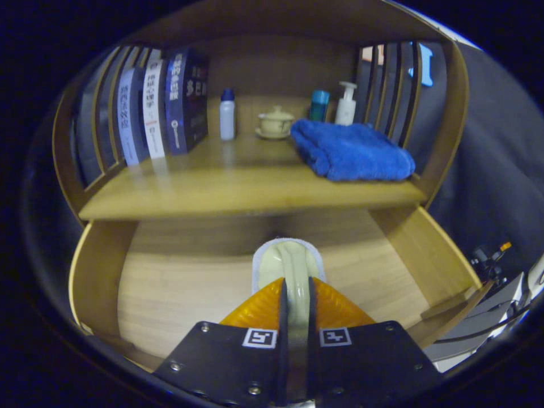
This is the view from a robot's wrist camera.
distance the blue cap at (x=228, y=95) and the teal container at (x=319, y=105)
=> The direct distance between the blue cap at (x=228, y=95) and the teal container at (x=319, y=105) works out to 200 mm.
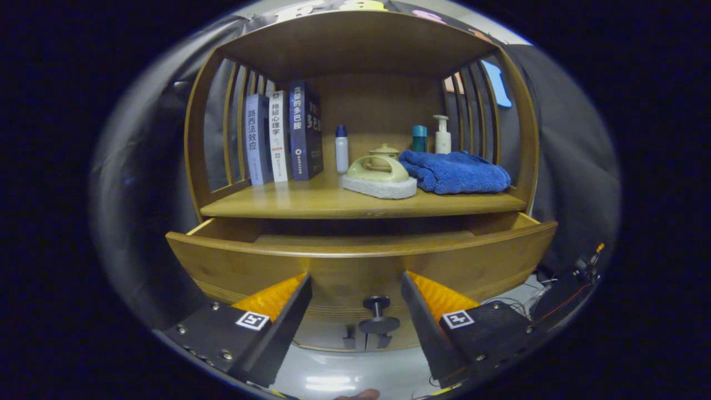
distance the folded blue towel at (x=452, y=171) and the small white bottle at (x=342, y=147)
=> The direct distance between the folded blue towel at (x=452, y=171) and the small white bottle at (x=342, y=147) works out to 276 mm.
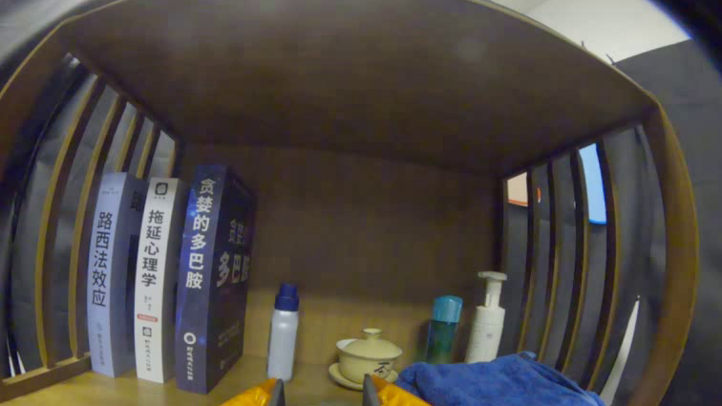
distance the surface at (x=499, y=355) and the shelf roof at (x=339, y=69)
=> The direct distance between the surface at (x=499, y=355) and the shelf roof at (x=339, y=69) works out to 467 mm.
